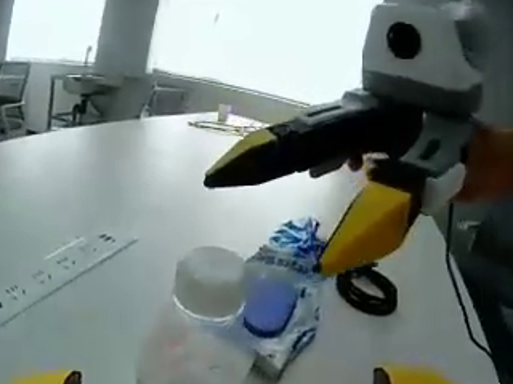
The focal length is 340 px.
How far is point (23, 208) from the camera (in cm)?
48.8
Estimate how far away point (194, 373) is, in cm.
14.8
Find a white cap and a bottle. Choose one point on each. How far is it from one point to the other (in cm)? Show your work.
White cap: pixel (209, 272), depth ≈ 13.6 cm
Bottle: pixel (191, 372), depth ≈ 14.7 cm
Offset across the image ≈ 5.1 cm
Depth offset = 14.7 - 13.6 = 1.1 cm
Distance = √(offset across the image² + depth offset²) = √(5.1² + 1.1²) = 5.2 cm
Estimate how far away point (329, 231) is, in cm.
66.4
